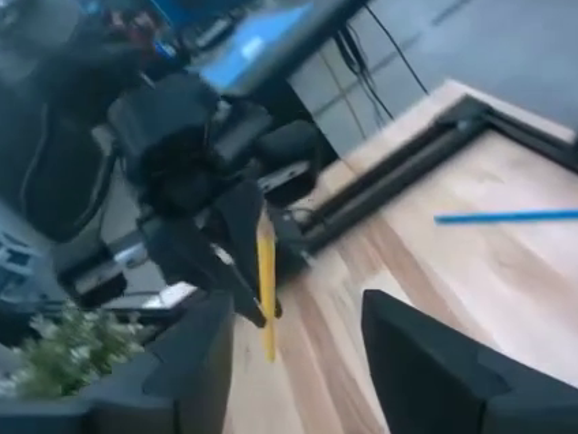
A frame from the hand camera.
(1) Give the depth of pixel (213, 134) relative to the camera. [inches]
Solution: 10.1
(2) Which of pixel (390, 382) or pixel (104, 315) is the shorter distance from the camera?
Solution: pixel (390, 382)
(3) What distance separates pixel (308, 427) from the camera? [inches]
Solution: 18.8
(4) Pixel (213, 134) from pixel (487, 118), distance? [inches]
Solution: 19.5
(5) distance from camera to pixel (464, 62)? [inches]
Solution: 96.3
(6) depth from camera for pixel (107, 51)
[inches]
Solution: 9.8
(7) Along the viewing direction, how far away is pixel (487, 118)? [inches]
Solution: 24.8
